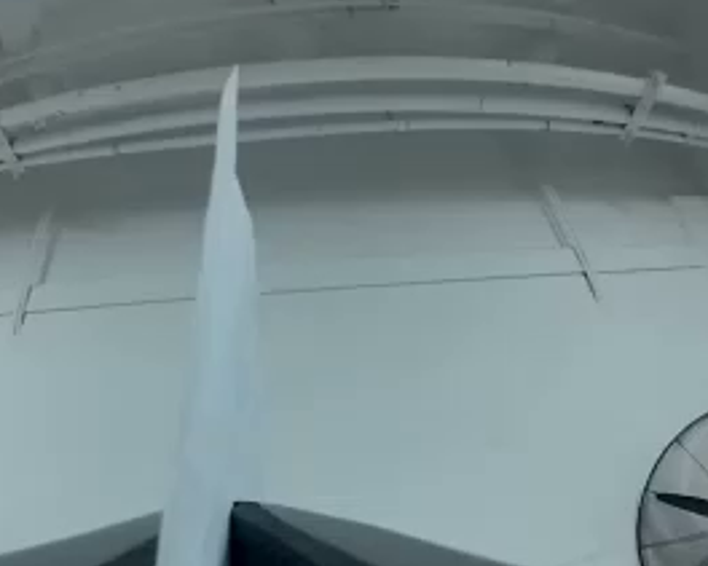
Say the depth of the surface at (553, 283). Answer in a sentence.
The surface at (553, 283) has a depth from the camera of 5.9ft.

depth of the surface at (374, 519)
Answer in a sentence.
The camera depth at the surface at (374, 519) is 3.9ft.

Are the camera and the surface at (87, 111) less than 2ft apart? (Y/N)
N.

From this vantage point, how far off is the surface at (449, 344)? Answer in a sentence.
The camera sees the surface at (449, 344) at a depth of 5.1ft.

